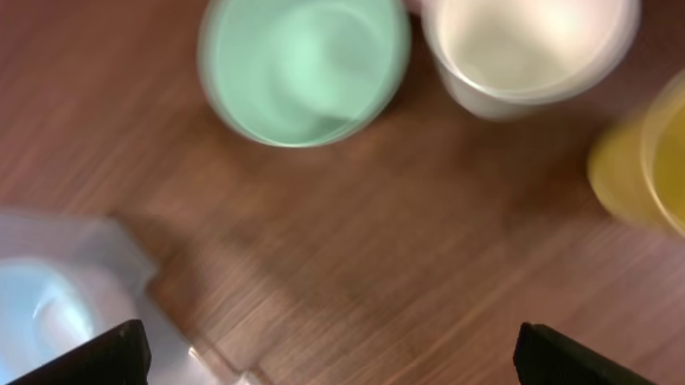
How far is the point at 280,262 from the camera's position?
27.3cm

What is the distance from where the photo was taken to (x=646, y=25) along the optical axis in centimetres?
22.4

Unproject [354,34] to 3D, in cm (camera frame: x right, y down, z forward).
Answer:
(0.8, -10.8, 26.4)

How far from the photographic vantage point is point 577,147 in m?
0.231

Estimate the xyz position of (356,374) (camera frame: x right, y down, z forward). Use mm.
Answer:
(9, 124, 258)

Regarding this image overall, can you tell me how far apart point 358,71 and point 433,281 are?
149 mm

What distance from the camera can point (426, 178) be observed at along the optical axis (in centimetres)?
25.1

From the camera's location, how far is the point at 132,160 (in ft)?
0.999

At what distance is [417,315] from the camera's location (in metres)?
0.250

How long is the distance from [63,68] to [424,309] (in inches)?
13.79

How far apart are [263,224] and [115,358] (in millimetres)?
198

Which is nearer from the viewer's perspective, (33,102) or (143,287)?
(143,287)

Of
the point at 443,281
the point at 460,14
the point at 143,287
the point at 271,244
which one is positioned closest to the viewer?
the point at 460,14

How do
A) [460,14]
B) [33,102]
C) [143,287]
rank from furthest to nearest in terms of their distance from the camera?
1. [33,102]
2. [143,287]
3. [460,14]

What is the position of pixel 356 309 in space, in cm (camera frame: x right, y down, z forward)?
(0.9, 7.9, 25.9)

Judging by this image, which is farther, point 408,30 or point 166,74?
point 166,74

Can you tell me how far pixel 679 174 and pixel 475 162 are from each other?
0.364 ft

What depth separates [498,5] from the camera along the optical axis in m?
0.222

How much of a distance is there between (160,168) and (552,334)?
0.950ft

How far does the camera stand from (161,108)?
300mm

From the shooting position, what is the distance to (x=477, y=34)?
0.246 metres

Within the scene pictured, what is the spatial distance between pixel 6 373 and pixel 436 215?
0.326 metres

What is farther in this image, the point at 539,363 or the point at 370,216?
the point at 370,216
